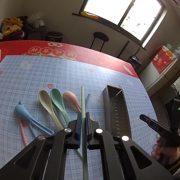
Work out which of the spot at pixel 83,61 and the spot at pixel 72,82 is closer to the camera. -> The spot at pixel 72,82
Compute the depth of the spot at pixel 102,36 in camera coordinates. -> Around 1.073 m
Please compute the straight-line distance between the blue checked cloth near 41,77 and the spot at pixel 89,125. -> Around 0.293 m
